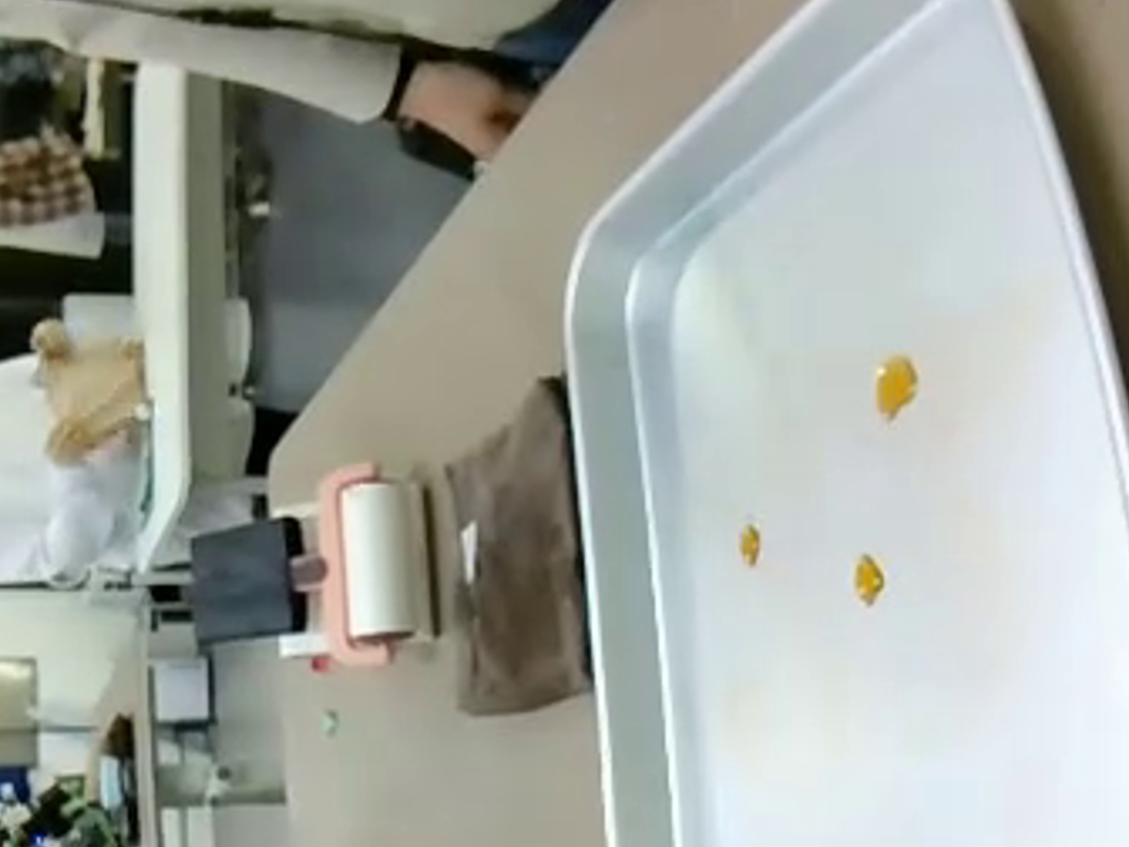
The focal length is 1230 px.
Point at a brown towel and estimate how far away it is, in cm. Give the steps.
Location: (515, 512)
Edge pixels: (504, 428), (528, 706)
Span in the image = sqrt((528 - 504)^2 + (706 - 428)^2) = 279 px
Actual span ≈ 15.7 cm
Depth = focal length * actual span / span in the image = 1230 * 15.7 / 279 = 69.2 cm
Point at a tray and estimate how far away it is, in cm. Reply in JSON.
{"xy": [942, 757], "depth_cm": 36.8}
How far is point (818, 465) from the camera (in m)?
0.431
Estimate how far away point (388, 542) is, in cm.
81.5
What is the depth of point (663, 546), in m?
0.537
